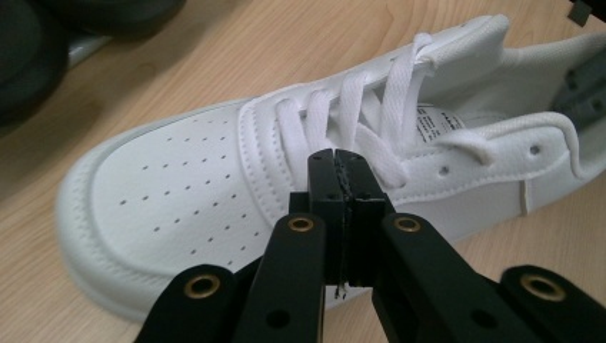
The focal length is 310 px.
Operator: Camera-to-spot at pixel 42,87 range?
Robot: In this image, the depth of the spot at pixel 42,87 is roughly 147 mm.
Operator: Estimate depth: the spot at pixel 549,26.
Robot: The spot at pixel 549,26 sits 329 mm from the camera.
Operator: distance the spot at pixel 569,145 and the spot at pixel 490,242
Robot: The distance of the spot at pixel 569,145 from the spot at pixel 490,242 is about 109 mm.
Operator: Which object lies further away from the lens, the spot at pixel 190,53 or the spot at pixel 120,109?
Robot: Of the spot at pixel 190,53 and the spot at pixel 120,109, the camera is farther from the spot at pixel 190,53.
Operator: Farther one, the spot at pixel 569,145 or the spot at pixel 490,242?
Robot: Between the spot at pixel 569,145 and the spot at pixel 490,242, the one lying at greater depth is the spot at pixel 490,242.
